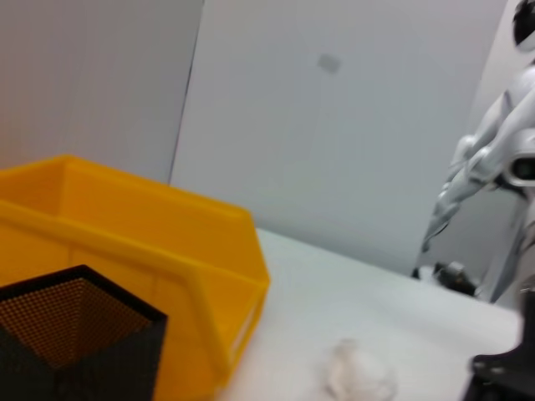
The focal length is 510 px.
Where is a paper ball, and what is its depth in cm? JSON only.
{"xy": [359, 376], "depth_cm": 41.5}
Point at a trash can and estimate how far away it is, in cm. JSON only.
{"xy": [150, 250], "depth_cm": 32.9}
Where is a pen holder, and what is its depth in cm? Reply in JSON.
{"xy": [74, 342], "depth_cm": 32.2}
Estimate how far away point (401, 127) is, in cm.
73.2
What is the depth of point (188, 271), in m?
0.324
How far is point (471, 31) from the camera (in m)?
0.691
